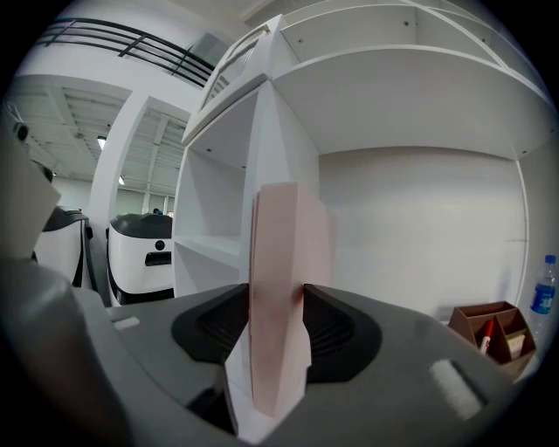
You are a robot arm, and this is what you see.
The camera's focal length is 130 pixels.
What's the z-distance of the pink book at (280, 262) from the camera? Close to 0.10 metres.
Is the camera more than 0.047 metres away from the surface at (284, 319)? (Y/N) Y.
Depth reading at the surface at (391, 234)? That's 0.26 metres.
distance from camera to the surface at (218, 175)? Looks like 0.37 metres.
